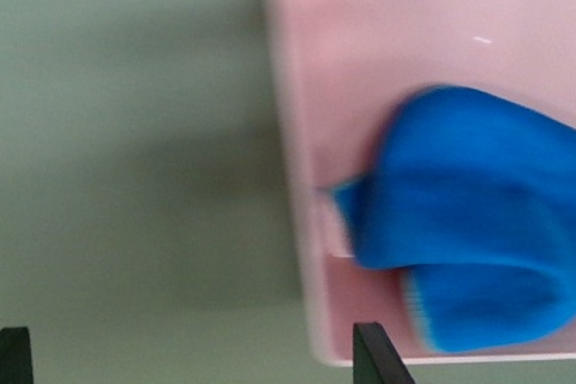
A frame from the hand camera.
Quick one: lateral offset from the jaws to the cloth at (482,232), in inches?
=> right 6.0
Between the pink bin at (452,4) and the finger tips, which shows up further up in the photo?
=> the pink bin at (452,4)
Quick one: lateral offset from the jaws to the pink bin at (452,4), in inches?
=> right 5.9
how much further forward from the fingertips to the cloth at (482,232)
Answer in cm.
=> 14.0
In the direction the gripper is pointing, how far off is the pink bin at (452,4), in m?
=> 0.187
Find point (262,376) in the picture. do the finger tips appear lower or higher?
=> higher
